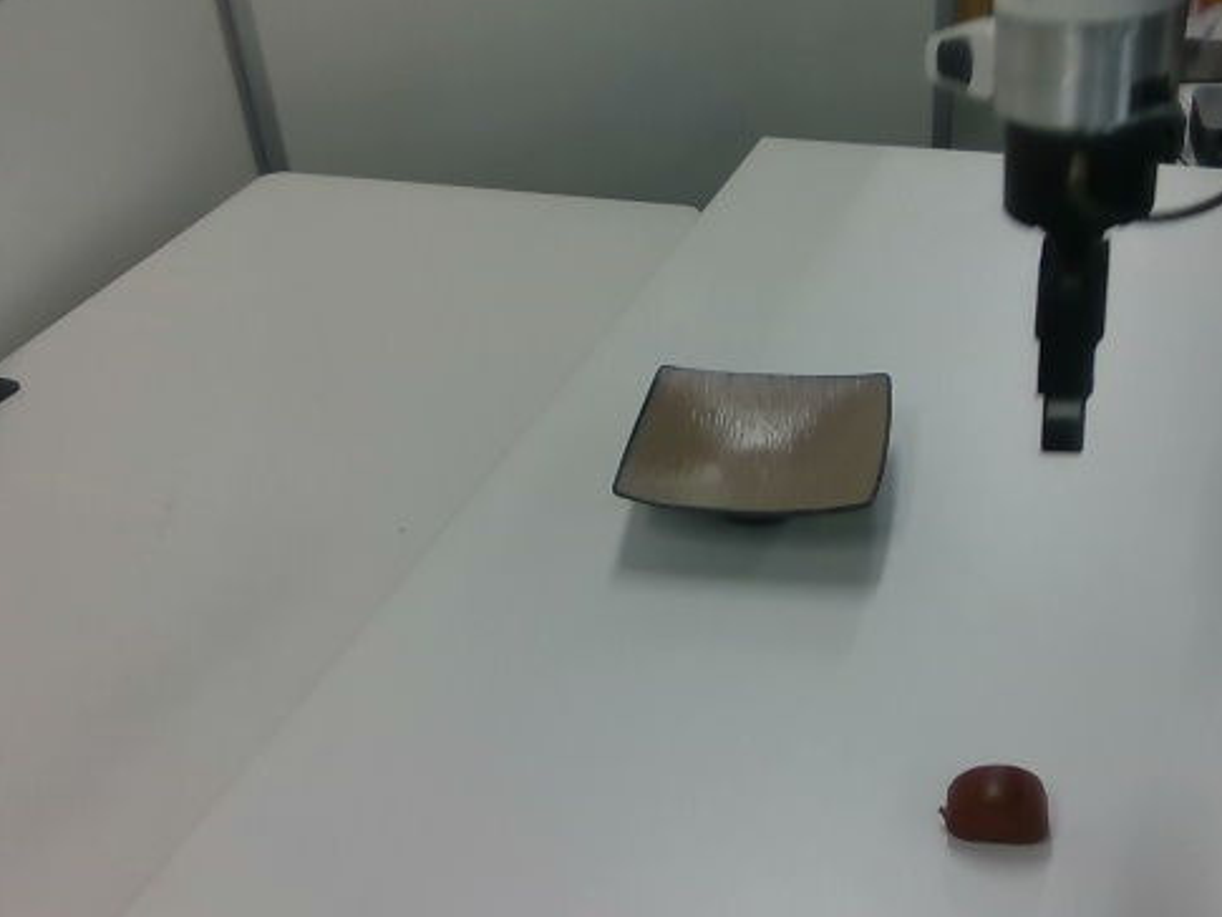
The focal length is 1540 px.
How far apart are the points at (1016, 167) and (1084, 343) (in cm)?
9.4
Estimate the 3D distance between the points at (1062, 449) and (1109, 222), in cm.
12.1
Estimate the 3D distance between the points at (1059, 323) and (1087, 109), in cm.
10.2
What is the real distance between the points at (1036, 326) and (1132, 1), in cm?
16.4
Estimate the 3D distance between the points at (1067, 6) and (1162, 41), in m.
0.05
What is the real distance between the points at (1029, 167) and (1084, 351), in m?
0.09
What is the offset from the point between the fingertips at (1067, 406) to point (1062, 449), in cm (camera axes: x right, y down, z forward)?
-1.3, 2.6, -4.0
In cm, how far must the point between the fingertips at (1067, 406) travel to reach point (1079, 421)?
5.3
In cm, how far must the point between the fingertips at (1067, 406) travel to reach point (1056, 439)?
5.7
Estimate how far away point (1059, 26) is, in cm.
69.7
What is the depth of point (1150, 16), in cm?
69.7
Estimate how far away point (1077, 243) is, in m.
0.76
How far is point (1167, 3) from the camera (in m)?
0.70
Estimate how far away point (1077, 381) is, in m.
0.76
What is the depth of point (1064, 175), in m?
0.74
